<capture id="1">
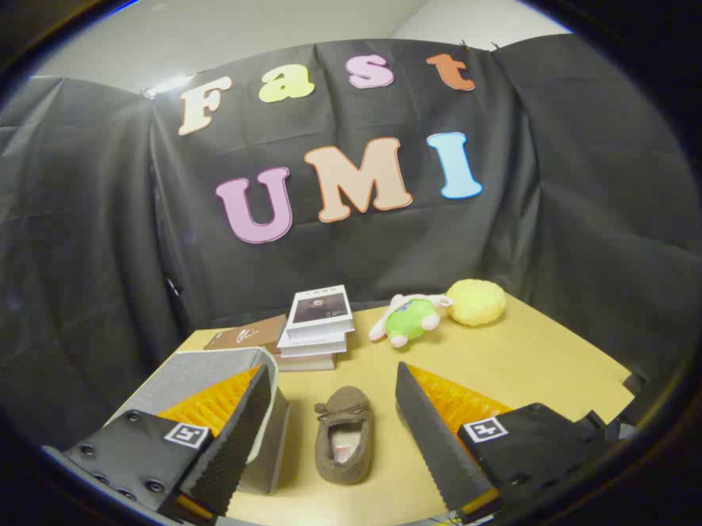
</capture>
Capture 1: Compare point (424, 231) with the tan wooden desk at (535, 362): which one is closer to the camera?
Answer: Looks like the tan wooden desk at (535, 362).
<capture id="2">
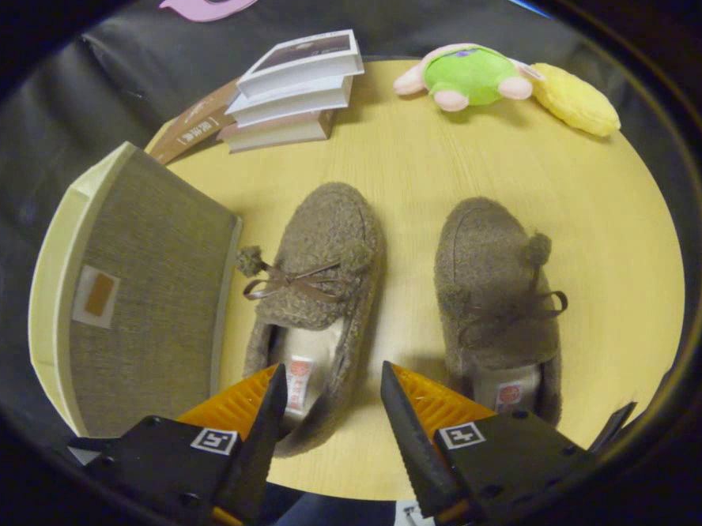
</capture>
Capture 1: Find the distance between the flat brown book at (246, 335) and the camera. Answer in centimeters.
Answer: About 68.7 cm.
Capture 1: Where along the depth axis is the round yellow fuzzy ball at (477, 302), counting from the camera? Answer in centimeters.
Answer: It's 61.5 cm away.
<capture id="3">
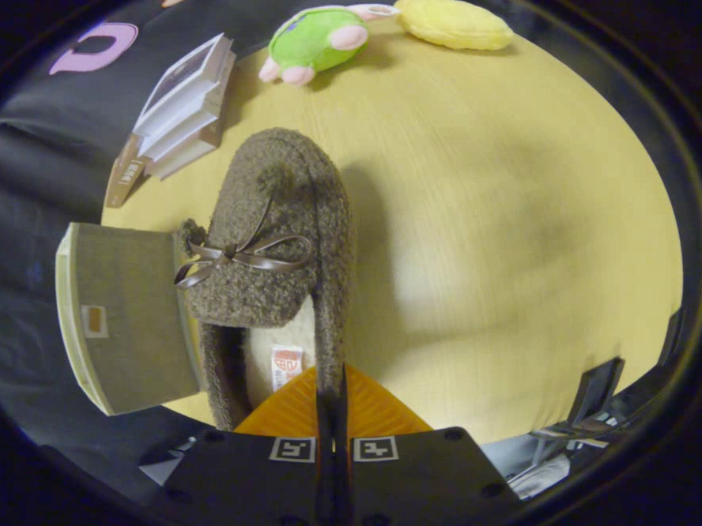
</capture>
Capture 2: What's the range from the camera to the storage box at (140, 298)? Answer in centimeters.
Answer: Its depth is about 14.9 cm.
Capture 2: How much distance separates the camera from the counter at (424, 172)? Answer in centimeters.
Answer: The depth is 25.9 cm.
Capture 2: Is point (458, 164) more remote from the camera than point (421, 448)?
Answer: yes
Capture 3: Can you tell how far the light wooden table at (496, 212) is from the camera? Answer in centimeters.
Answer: 19.8 cm from the camera.
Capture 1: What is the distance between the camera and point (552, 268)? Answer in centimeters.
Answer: I'd say 90.6 cm.
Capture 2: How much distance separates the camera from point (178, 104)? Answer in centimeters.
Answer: 56.5 cm, roughly.
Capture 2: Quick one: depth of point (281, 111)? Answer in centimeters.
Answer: Estimated at 28.2 cm.
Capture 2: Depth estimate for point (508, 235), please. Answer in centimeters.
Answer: 14.2 cm, roughly.
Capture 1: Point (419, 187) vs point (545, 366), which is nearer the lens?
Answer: Point (545, 366) is closest.
